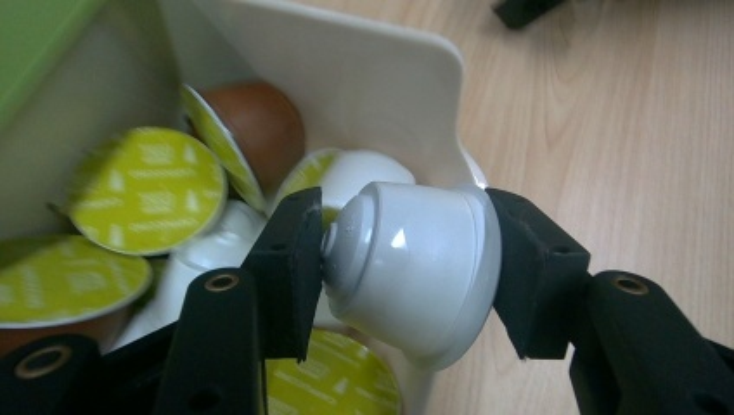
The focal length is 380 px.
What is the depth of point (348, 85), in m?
0.14
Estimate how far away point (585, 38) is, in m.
0.24
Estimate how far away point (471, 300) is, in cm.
8.3
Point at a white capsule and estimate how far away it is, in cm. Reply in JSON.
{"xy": [416, 267], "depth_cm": 8.2}
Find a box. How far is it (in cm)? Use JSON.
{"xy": [381, 78], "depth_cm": 13.0}
